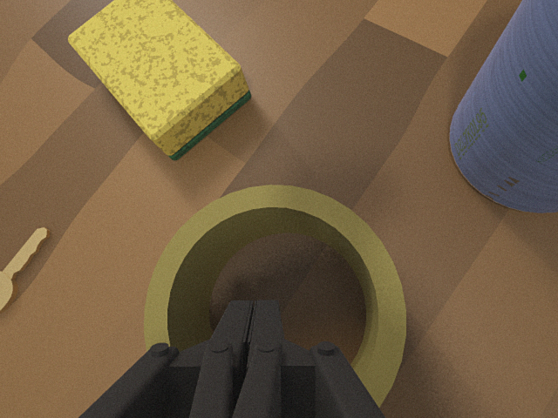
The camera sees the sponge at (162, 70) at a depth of 0.188 m.
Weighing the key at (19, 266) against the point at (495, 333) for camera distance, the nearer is the point at (495, 333).
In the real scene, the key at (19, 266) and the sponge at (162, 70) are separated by 0.132 m, point to point.
